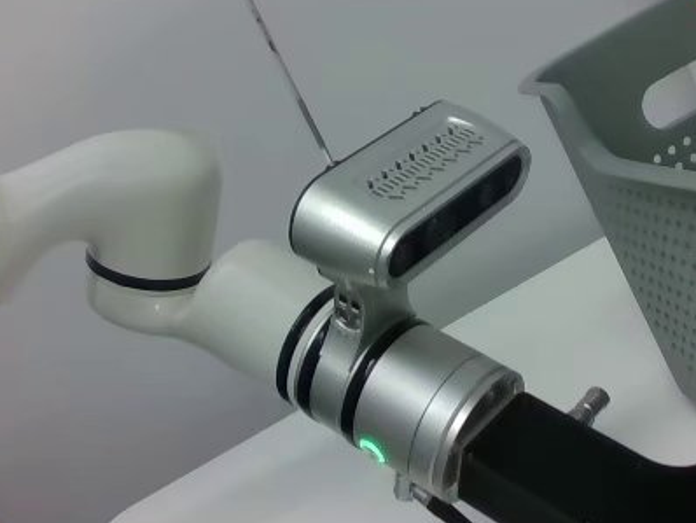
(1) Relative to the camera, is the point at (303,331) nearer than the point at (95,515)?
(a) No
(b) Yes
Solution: (b) Yes
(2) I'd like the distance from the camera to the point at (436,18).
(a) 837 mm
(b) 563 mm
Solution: (a) 837 mm
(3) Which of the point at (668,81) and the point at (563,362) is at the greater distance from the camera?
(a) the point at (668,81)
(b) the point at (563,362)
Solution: (a) the point at (668,81)
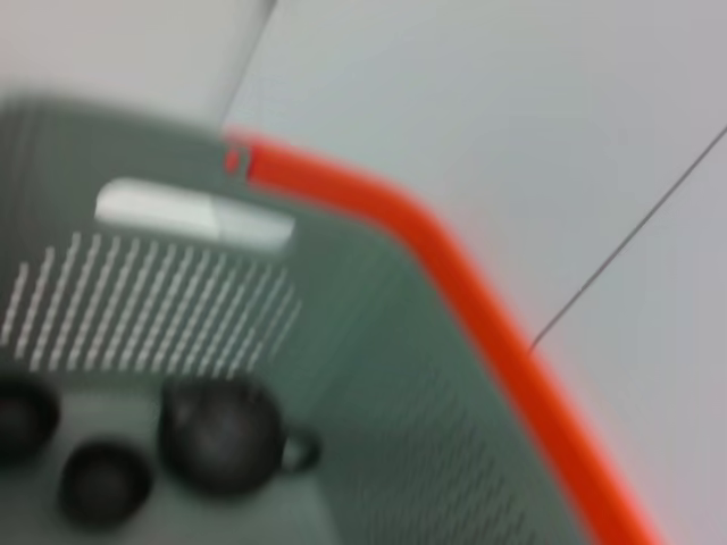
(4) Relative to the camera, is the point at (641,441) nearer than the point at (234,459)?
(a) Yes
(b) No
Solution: (a) Yes
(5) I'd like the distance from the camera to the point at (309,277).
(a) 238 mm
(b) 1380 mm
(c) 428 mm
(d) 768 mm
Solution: (c) 428 mm
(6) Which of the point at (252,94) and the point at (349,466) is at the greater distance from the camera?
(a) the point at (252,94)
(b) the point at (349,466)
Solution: (a) the point at (252,94)
